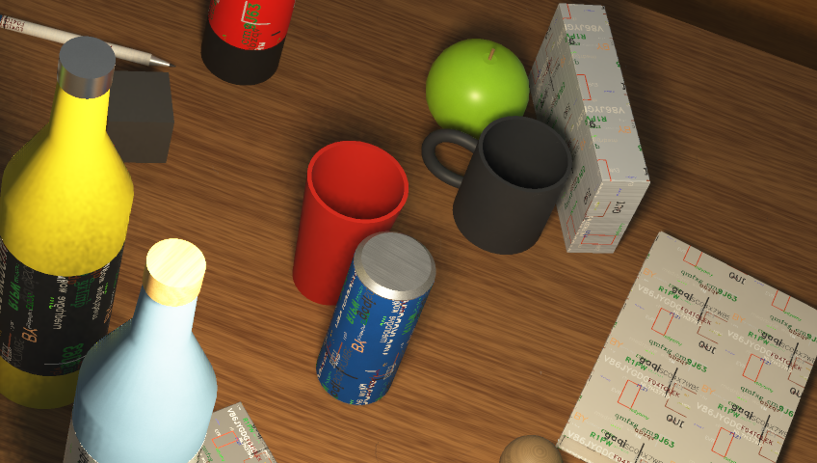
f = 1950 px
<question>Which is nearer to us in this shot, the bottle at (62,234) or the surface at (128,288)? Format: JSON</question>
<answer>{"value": "bottle at (62,234)"}</answer>
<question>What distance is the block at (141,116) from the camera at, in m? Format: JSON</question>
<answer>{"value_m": 1.36}</answer>
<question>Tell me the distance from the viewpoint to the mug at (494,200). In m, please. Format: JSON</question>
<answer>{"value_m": 1.38}</answer>
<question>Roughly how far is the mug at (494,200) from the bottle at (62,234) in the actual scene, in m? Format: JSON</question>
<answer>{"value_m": 0.37}</answer>
